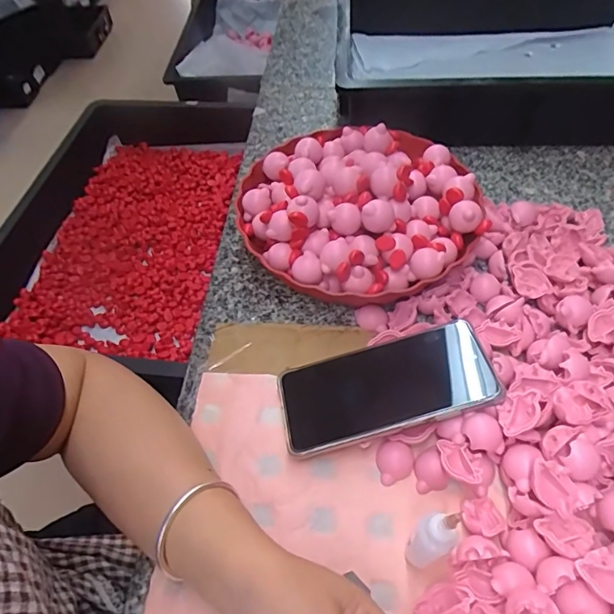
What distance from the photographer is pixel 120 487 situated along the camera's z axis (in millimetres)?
310

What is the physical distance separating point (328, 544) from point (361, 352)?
14.7 cm

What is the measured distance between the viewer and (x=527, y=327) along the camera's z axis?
15.79 inches

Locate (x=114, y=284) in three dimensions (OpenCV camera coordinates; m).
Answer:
(-0.310, -0.036, 0.764)

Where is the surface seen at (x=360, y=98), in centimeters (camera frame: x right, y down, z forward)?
(6.1, -23.9, 54.3)

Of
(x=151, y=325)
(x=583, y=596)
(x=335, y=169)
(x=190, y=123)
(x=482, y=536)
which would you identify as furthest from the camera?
(x=190, y=123)

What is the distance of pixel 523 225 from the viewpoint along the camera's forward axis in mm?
477

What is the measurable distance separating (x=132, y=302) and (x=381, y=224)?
47.7 cm

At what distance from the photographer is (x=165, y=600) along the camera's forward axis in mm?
316

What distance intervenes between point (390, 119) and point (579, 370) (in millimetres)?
349

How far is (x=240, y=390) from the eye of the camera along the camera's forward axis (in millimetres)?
401

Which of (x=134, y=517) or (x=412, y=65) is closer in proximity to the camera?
(x=134, y=517)

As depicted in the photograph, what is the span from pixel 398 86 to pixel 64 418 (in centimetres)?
44.2

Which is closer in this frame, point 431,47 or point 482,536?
point 482,536

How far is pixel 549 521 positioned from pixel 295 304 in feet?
0.88

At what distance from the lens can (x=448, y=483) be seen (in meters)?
0.35

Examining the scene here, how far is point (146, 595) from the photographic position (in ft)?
1.05

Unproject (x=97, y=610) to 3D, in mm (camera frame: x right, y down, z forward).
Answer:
(-178, 257, 402)

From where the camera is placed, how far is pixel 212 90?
977 mm

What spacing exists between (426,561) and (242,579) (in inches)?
5.16

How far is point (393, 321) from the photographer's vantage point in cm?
42.7

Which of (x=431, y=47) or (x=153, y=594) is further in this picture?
(x=431, y=47)

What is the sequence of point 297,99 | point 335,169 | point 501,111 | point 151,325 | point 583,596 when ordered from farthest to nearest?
point 151,325
point 297,99
point 501,111
point 335,169
point 583,596
